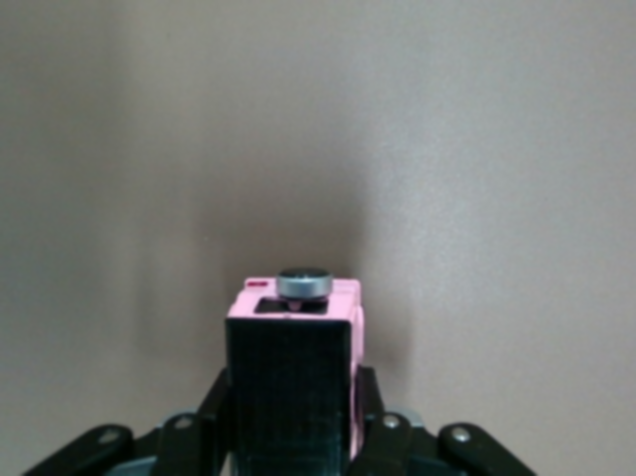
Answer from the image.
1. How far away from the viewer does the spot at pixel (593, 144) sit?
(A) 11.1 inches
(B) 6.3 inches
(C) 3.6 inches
B
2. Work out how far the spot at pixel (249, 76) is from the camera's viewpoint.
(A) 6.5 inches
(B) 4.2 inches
A
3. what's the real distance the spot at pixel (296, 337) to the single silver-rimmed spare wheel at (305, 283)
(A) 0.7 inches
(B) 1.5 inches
A
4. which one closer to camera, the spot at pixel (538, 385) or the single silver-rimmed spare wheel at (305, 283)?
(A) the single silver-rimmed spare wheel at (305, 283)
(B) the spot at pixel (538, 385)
A
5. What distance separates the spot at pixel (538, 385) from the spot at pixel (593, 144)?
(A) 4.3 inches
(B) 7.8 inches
A
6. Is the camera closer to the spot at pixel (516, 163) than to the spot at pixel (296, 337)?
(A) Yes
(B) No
B
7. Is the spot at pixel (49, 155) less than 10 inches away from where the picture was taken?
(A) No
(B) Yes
B
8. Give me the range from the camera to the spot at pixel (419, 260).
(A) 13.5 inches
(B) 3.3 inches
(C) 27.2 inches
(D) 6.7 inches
D
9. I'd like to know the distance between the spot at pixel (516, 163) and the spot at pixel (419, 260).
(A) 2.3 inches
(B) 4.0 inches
A
